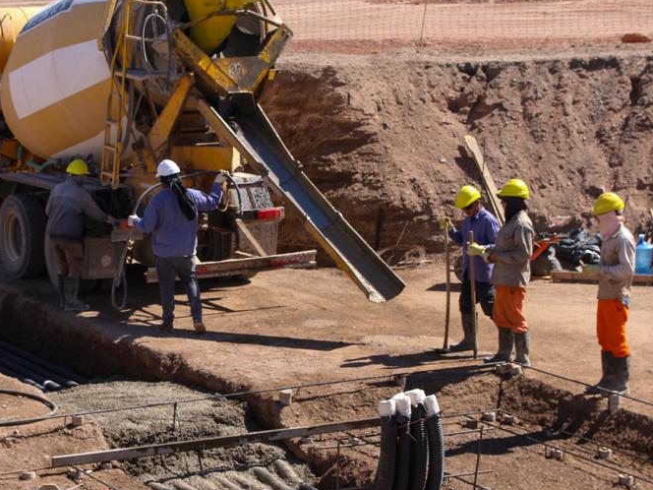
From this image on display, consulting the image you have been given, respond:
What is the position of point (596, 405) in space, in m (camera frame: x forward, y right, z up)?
(12.64, 2.26, -1.35)

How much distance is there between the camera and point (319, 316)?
15.9 m

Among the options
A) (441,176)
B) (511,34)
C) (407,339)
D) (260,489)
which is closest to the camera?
(260,489)

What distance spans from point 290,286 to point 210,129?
9.19 feet

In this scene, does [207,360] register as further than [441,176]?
No

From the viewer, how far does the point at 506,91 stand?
2213cm

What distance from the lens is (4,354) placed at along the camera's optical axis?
1514cm

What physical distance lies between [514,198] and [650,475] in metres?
2.59

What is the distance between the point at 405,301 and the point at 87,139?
402 cm

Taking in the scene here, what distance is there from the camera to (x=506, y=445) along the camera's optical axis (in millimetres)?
12500

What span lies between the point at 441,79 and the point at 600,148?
8.19 ft

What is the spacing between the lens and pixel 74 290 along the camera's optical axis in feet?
51.6

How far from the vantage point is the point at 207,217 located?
15935mm

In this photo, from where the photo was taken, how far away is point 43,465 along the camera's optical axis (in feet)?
37.5

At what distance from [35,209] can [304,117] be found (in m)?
4.98

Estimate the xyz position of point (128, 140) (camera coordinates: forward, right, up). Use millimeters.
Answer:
(15747, -2097, 1111)

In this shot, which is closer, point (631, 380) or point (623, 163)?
point (631, 380)

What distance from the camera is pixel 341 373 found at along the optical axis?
44.3ft

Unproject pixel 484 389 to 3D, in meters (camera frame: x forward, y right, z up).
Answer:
(13.34, 1.40, -1.28)

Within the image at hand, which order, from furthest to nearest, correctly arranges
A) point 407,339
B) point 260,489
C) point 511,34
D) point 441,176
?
point 511,34 > point 441,176 > point 407,339 > point 260,489

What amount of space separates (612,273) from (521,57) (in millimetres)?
11216

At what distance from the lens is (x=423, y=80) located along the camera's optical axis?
21.7 meters
